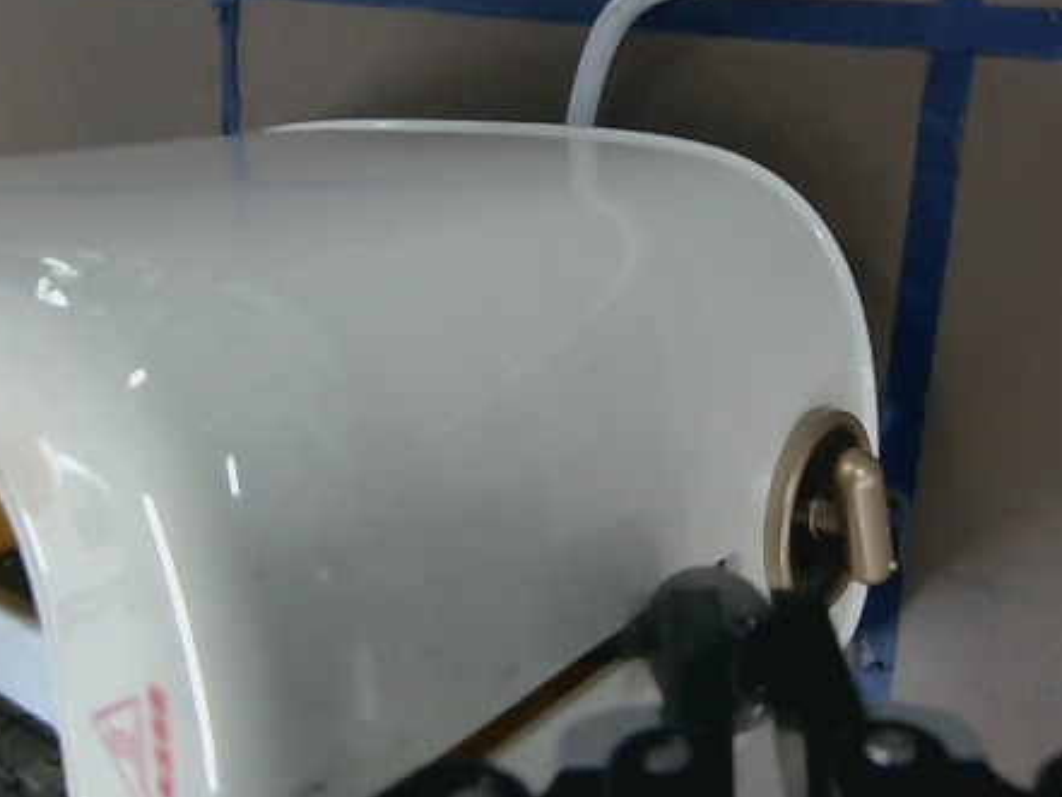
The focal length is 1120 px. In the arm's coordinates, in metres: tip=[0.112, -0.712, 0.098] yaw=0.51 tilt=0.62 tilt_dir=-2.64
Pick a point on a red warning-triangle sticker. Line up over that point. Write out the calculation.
Red warning-triangle sticker: pixel (121, 728)
Going straight down, the gripper lands at: (984, 480)
Error right in the image ≈ -0.052 m
Error up in the image ≈ 0.004 m
Image right, in the arm's axes = (cos(yaw), sin(yaw)) = (cos(0.51), sin(0.51)) = (0.873, 0.488)
Image up, in the arm's axes = (-sin(yaw), cos(yaw)) = (-0.488, 0.873)
Move = error right × image right + error up × image up = -0.052 × (0.873, 0.488) + 0.004 × (-0.488, 0.873) = (-0.047, -0.022) m
New position = tip + move = (0.112, -0.712) + (-0.047, -0.022) = (0.065, -0.734) m
Length of the move = √((-0.047)² + (-0.022)²) = 0.052 m
Lined up already (within 0.02 m)? 0.052 ≥ 0.02, so no
